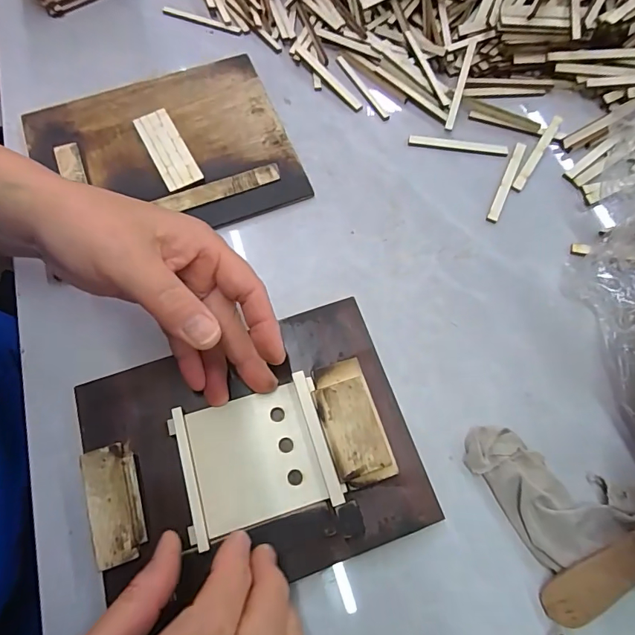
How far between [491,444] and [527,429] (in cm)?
3.2

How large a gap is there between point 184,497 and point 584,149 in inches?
15.41

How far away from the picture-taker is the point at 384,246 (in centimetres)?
31.4

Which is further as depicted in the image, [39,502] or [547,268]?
[547,268]

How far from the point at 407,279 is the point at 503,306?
0.069m

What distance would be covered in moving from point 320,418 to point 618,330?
21.1cm

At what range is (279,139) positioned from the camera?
0.342 meters

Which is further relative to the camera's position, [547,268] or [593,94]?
[593,94]

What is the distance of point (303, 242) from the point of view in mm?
317

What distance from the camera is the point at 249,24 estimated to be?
385 mm

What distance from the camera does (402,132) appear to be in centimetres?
34.8

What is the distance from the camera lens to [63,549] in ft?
0.798

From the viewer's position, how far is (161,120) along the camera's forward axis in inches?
13.53

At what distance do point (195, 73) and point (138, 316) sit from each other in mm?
221

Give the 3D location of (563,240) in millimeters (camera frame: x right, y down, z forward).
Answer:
(184, -58, 316)

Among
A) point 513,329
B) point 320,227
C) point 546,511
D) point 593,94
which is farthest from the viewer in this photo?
point 593,94

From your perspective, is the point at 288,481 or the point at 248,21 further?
the point at 248,21

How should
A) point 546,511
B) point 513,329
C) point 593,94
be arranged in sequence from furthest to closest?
point 593,94, point 513,329, point 546,511

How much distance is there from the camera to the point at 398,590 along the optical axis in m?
0.239

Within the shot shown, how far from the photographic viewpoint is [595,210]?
0.323 m

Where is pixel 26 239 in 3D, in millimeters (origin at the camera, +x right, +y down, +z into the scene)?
(-152, -41, 221)

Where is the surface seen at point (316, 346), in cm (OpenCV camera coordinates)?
(-0.1, 1.9, 28.0)

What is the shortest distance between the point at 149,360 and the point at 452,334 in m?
0.204
